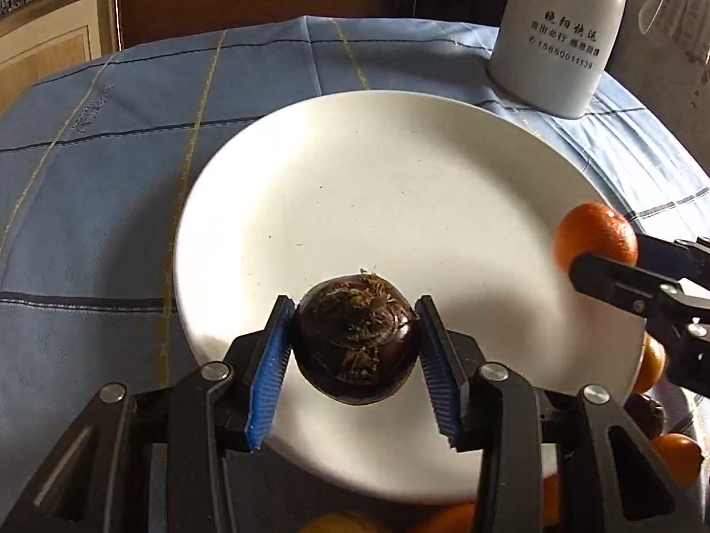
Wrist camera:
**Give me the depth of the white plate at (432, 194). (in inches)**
Looks like 8.7 inches.

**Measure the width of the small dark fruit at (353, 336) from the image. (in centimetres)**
I'd estimate 3.7 centimetres.

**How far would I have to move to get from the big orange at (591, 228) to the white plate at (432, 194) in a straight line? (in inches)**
Estimated: 4.2 inches.

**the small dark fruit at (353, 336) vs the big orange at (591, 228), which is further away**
The big orange, I'd say.

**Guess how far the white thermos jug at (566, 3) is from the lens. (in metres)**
The camera is 0.257 metres from the white thermos jug at (566, 3).

